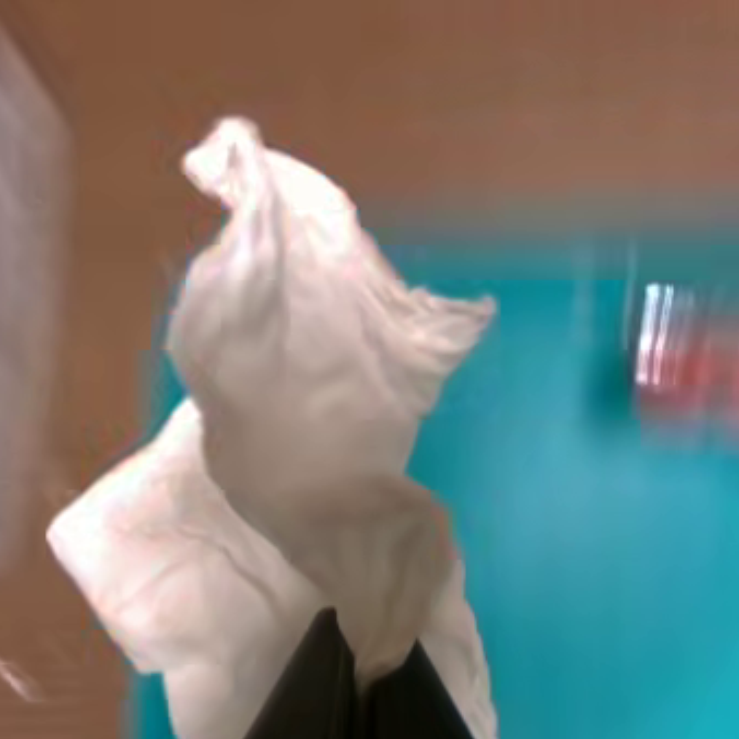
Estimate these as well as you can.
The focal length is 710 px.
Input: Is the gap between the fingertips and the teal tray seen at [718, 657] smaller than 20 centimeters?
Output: yes
